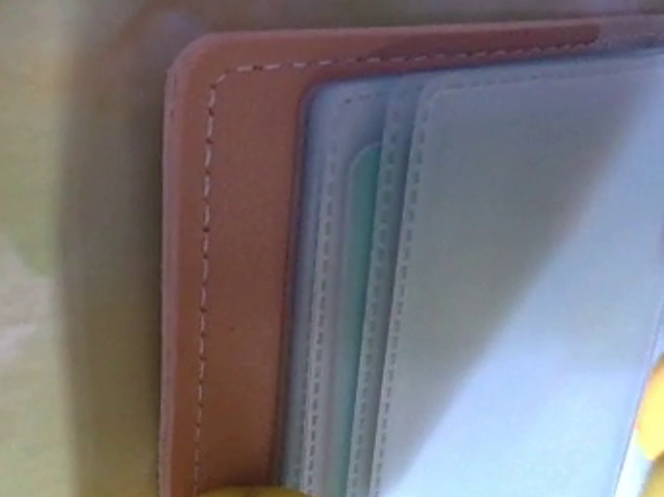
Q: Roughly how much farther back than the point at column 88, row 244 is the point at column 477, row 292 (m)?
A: 0.031 m
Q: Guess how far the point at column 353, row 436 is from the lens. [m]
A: 0.097 m
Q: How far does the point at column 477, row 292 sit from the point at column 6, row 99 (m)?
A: 0.064 m
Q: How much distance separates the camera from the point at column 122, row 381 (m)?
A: 0.079 m
